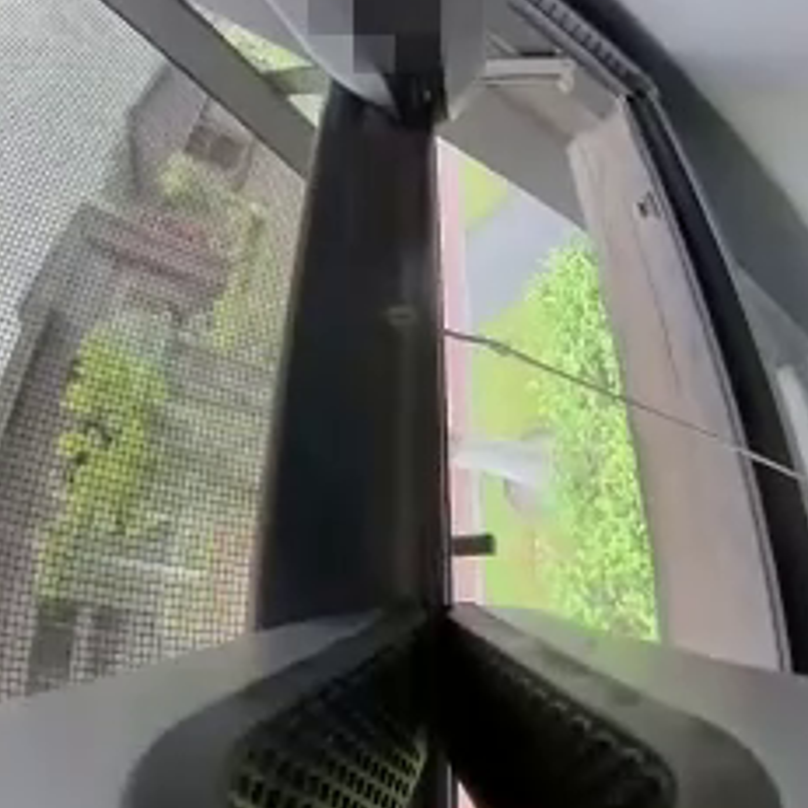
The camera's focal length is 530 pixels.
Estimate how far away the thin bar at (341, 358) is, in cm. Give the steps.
Actual span ≈ 3.7 cm
Edge pixels: (281, 358), (442, 358)
Span in pixels = 442 - 281 = 161 px
Distance from the camera = focal length × actual span / span in pixels = 530 × 3.7 / 161 = 12.2 cm
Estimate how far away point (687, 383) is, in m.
0.358
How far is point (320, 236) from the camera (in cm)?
12.9
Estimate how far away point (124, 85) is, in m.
0.360
